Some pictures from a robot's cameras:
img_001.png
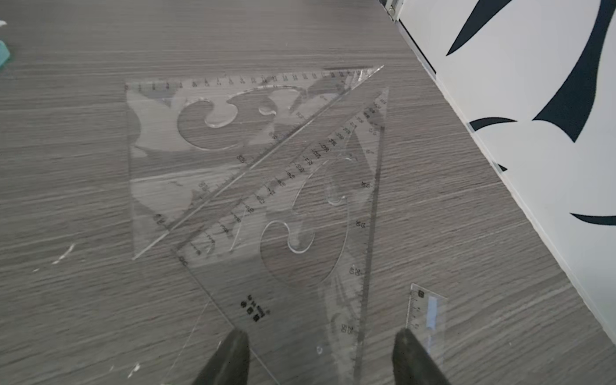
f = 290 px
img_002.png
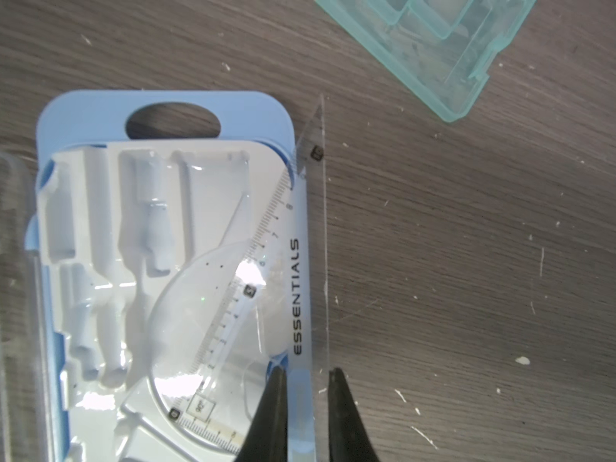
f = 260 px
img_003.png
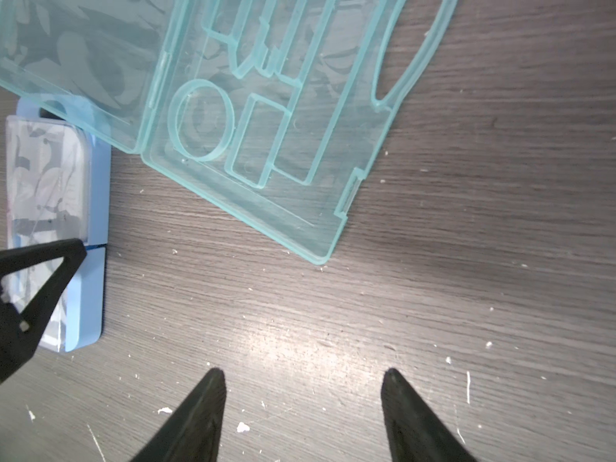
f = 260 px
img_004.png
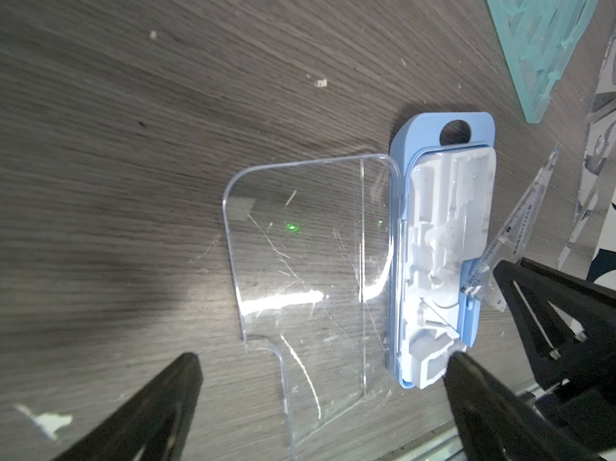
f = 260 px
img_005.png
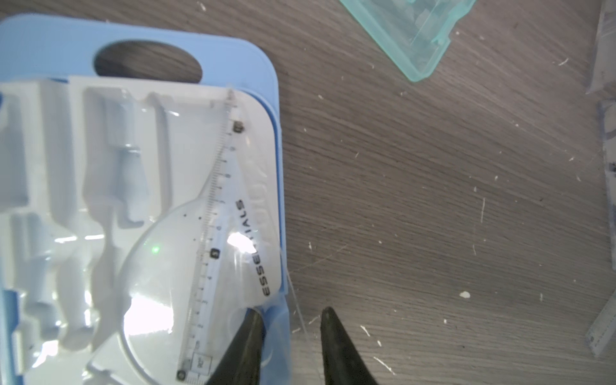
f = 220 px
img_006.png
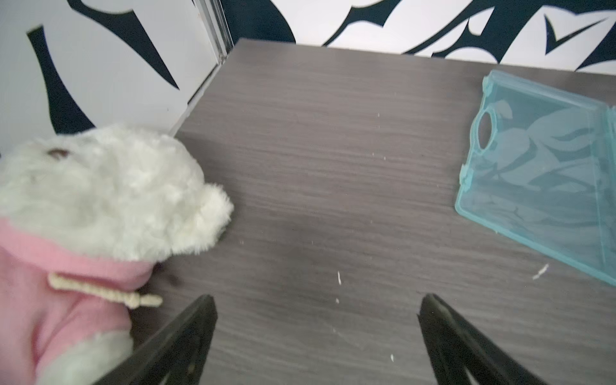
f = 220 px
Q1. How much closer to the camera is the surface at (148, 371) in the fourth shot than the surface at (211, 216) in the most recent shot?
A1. 8.4 cm.

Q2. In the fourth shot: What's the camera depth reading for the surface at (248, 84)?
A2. 11.2 cm.

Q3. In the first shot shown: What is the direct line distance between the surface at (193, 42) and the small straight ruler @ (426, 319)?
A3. 29.9 cm.

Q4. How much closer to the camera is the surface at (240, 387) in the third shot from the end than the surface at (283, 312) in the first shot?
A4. 3.2 cm.

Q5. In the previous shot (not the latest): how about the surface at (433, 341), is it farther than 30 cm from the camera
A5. No.

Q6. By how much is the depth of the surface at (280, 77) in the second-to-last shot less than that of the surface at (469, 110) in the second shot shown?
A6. 3.1 cm.

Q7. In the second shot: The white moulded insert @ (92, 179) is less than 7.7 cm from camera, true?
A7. No.

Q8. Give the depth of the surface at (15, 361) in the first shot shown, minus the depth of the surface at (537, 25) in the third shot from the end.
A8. -6.9 cm.

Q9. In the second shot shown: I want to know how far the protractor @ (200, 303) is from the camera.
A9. 11.2 cm.

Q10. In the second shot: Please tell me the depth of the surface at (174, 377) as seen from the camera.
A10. 11.2 cm.

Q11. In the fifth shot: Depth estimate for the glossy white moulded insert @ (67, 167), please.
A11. 7.5 cm.

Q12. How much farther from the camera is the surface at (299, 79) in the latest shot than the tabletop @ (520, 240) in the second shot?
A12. 20.4 cm.

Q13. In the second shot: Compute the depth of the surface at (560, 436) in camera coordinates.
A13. 14.5 cm.

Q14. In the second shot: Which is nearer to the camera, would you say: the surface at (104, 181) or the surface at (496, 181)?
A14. The surface at (104, 181).

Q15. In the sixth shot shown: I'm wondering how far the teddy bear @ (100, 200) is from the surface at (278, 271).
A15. 14.0 cm.

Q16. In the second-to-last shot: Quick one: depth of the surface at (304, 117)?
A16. 11.3 cm.

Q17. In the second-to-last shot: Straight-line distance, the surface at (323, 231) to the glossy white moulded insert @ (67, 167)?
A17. 10.7 cm.

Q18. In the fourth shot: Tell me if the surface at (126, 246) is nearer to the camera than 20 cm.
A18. Yes.

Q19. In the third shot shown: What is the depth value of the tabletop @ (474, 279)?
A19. 13.3 cm.

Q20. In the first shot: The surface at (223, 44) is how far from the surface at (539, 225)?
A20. 37.0 cm.

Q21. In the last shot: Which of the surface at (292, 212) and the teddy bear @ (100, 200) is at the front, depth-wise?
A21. The teddy bear @ (100, 200).

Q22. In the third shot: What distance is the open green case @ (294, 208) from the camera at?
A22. 16.5 cm.

